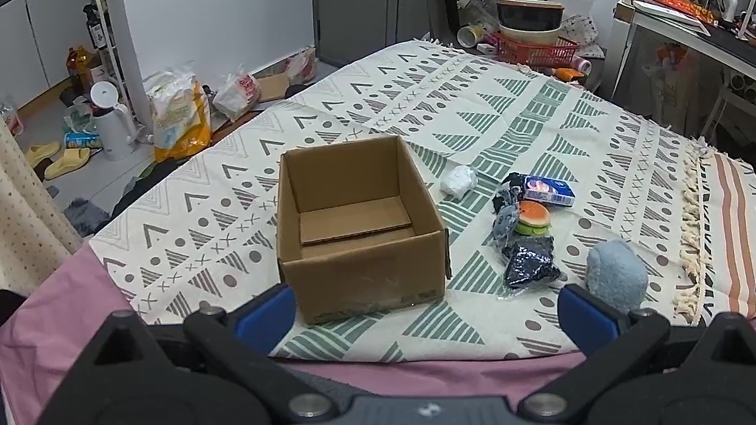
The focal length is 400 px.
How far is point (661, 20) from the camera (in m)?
0.668
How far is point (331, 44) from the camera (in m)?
1.867
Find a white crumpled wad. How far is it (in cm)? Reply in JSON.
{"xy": [458, 181], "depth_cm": 54.9}
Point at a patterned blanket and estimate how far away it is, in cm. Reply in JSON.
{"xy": [541, 133], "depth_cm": 69.9}
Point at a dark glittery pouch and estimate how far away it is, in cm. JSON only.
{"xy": [529, 262], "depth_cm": 44.5}
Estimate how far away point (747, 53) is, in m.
0.640
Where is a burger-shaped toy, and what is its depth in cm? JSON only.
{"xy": [533, 218], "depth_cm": 49.1}
